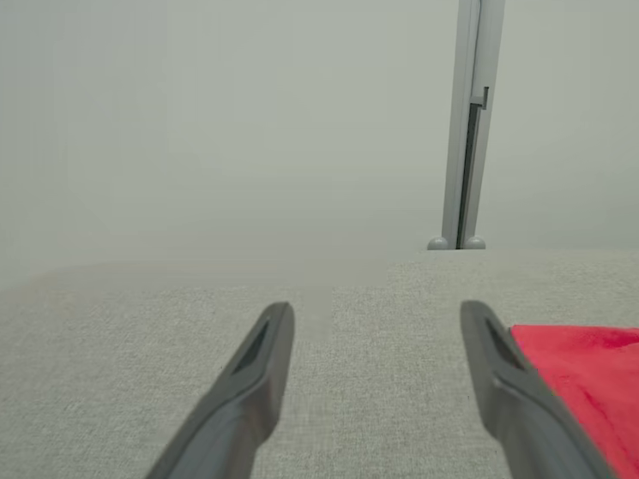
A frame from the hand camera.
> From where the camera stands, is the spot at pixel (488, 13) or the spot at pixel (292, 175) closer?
The spot at pixel (488, 13).
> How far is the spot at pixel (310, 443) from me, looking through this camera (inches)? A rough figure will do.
9 inches.
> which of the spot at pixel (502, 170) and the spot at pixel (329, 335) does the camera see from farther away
The spot at pixel (502, 170).
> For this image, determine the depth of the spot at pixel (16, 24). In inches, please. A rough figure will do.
27 inches.
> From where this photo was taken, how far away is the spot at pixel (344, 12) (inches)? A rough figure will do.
26 inches.
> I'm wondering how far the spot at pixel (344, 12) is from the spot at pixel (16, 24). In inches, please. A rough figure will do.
19 inches.
